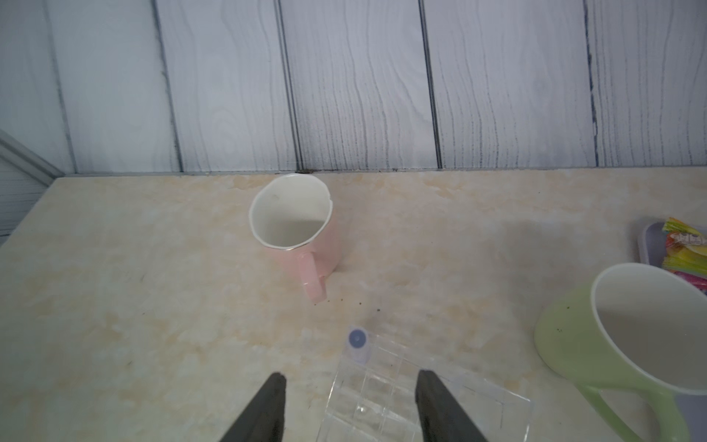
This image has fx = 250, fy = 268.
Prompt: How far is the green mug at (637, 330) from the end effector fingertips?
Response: Approximately 275 millimeters.

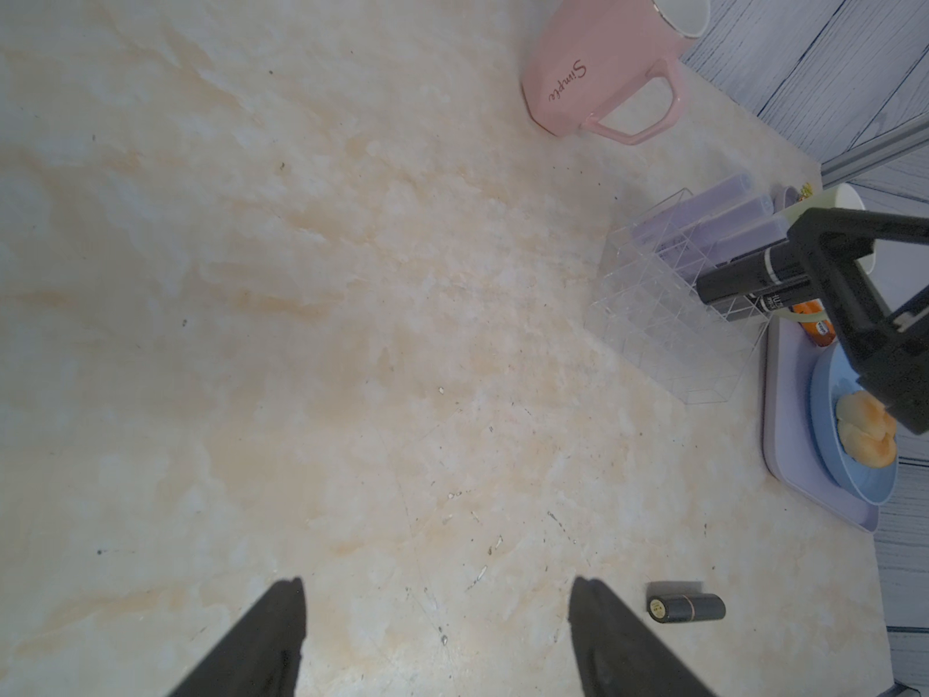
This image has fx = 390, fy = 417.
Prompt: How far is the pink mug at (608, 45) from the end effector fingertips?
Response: Approximately 321 millimeters.

